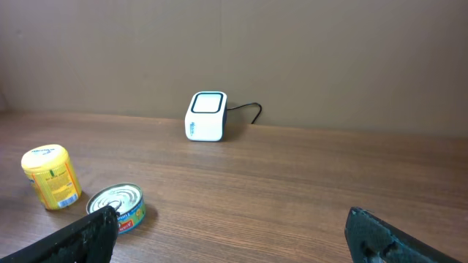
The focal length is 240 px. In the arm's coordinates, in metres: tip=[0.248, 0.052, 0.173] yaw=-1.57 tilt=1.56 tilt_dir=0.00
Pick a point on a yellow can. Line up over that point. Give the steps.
Yellow can: pixel (46, 163)
Going straight down, the gripper lands: below the image
Error right in the image ≈ -0.271 m
Error up in the image ≈ 0.211 m
Image right, in the arm's axes = (cos(yaw), sin(yaw)) = (cos(-1.57), sin(-1.57)) = (0.001, -1.000)
Image up, in the arm's axes = (-sin(yaw), cos(yaw)) = (1.000, 0.001)
Move = error right · image right + error up · image up = -0.271 · (0.001, -1.000) + 0.211 · (1.000, 0.001) = (0.211, 0.271) m
Goal = tip + move = (0.248, 0.052) + (0.211, 0.271) = (0.459, 0.323) m
Length of the move = √(0.211² + 0.271²) = 0.343 m
Lined up already (within 0.02 m)? 0.343 ≥ 0.02, so no
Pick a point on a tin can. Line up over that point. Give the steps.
Tin can: pixel (121, 196)
Going straight down, the gripper lands: below the image
Error right in the image ≈ -0.167 m
Error up in the image ≈ 0.195 m
Image right, in the arm's axes = (cos(yaw), sin(yaw)) = (cos(-1.57), sin(-1.57)) = (0.001, -1.000)
Image up, in the arm's axes = (-sin(yaw), cos(yaw)) = (1.000, 0.001)
Move = error right · image right + error up · image up = -0.167 · (0.001, -1.000) + 0.195 · (1.000, 0.001) = (0.195, 0.167) m
Goal = tip + move = (0.248, 0.052) + (0.195, 0.167) = (0.443, 0.219) m
Length of the move = √(0.195² + 0.167²) = 0.257 m
Lined up already (within 0.02 m)? 0.257 ≥ 0.02, so no
